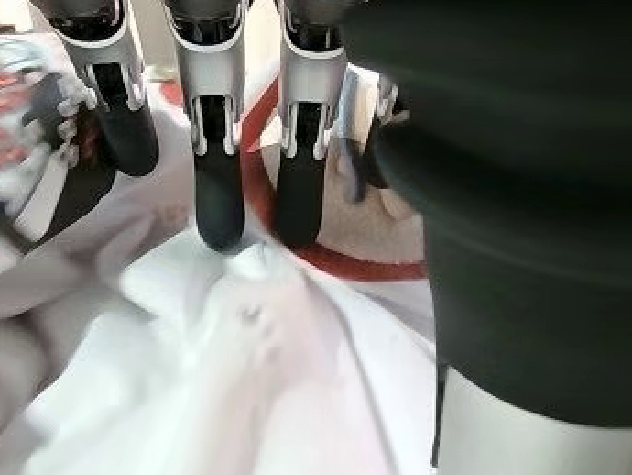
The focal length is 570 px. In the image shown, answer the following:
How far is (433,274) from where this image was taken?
62mm

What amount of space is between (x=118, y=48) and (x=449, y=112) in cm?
8.6

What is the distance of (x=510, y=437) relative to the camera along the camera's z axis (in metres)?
0.08

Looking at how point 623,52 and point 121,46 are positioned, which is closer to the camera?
point 623,52

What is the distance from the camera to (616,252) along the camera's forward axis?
48 mm

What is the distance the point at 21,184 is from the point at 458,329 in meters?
0.11

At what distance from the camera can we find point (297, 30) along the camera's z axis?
0.408 feet

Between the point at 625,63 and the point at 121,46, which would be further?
the point at 121,46

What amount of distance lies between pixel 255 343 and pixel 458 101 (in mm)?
94

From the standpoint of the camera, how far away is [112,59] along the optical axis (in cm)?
11.8

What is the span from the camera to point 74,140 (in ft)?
0.46

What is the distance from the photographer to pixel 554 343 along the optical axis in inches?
2.25

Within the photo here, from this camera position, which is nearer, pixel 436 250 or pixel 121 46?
pixel 436 250

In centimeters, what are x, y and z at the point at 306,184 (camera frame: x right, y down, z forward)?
(-0.3, -1.3, 14.7)

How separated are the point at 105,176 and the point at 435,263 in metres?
0.11

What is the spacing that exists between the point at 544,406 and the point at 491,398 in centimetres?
1.2

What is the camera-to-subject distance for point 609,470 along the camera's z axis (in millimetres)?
73

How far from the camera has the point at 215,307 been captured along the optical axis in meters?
0.14

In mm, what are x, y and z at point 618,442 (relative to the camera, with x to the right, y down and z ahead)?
(34, 23, 67)

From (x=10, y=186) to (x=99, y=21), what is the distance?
0.146 ft

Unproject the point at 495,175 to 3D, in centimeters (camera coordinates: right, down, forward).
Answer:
(1.5, -0.5, 5.2)
